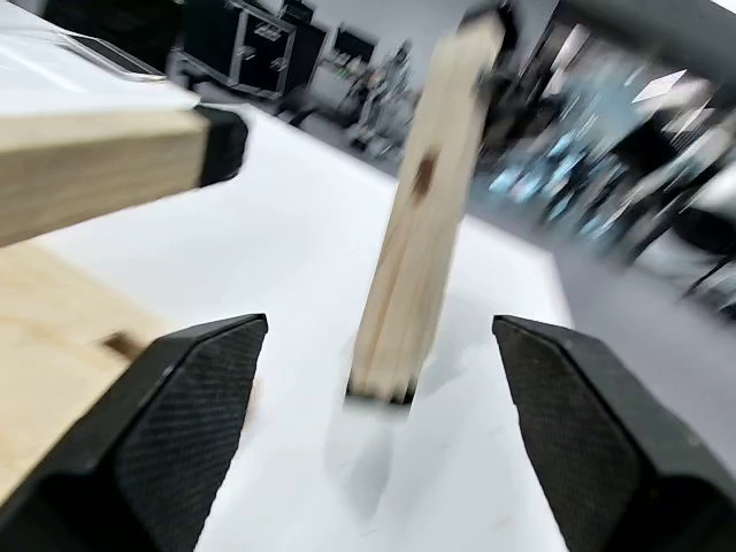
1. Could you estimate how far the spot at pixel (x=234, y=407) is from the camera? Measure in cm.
From where the picture was taken, the spot at pixel (x=234, y=407) is about 8.2 centimeters away.
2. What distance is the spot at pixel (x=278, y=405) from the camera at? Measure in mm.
The camera is separated from the spot at pixel (x=278, y=405) by 205 millimeters.
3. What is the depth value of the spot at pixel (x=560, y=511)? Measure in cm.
The spot at pixel (x=560, y=511) lies at roughly 6.6 centimeters from the camera.
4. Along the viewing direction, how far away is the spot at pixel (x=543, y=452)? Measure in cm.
The range from the camera to the spot at pixel (x=543, y=452) is 7.3 centimeters.
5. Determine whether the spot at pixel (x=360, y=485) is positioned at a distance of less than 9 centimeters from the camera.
No.
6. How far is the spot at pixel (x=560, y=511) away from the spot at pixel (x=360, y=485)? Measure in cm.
The spot at pixel (x=360, y=485) lies at a distance from the spot at pixel (x=560, y=511) of about 13.7 centimeters.
